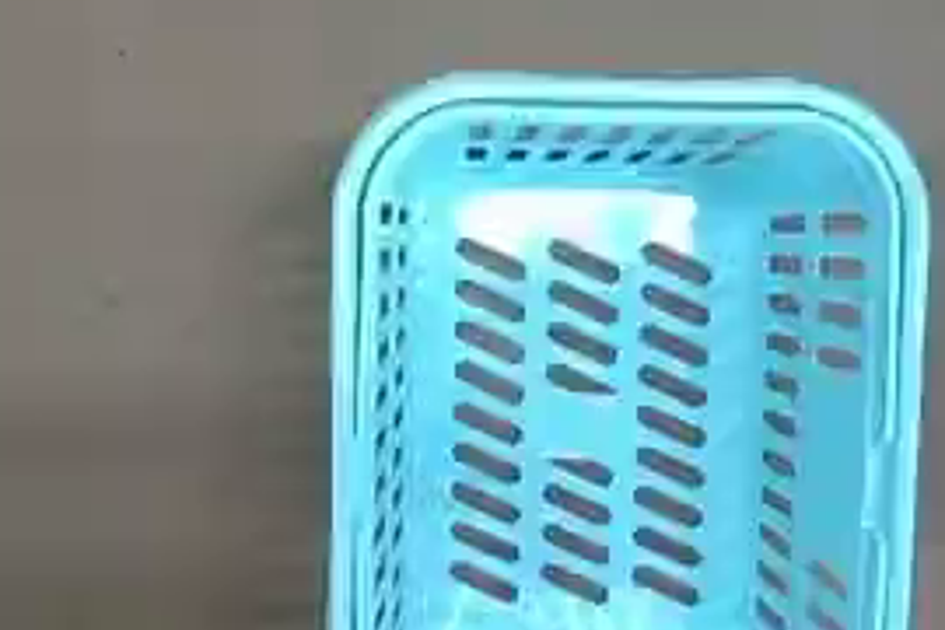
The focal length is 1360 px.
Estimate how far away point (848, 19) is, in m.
0.597
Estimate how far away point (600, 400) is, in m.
0.607
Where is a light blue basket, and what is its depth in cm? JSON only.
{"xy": [631, 295], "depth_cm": 60.3}
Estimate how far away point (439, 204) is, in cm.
59.6
